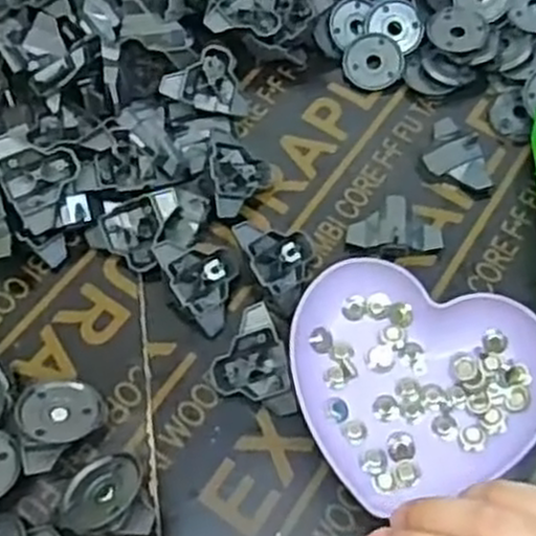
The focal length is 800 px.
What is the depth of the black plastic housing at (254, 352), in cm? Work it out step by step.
Endpoints: (258, 302), (281, 416)
Physical span ≈ 6.6 cm
Apparent span = √((281 - 258)² + (416 - 302)²) = 116 px
Distance from the camera = focal length · physical span / apparent span = 800 · 6.6 / 116 = 45.5 cm
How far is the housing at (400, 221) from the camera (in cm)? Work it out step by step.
Endpoints: (345, 237), (441, 231)
Physical span ≈ 6.3 cm
Apparent span = √((441 - 345)² + (237 - 231)²) = 96 px
Distance from the camera = focal length · physical span / apparent span = 800 · 6.3 / 96 = 52.5 cm
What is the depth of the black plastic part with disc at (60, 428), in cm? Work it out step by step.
Endpoints: (49, 382), (49, 472)
Physical span ≈ 4.9 cm
Apparent span = 472 - 382 = 90 px
Distance from the camera = focal length · physical span / apparent span = 800 · 4.9 / 90 = 43.6 cm
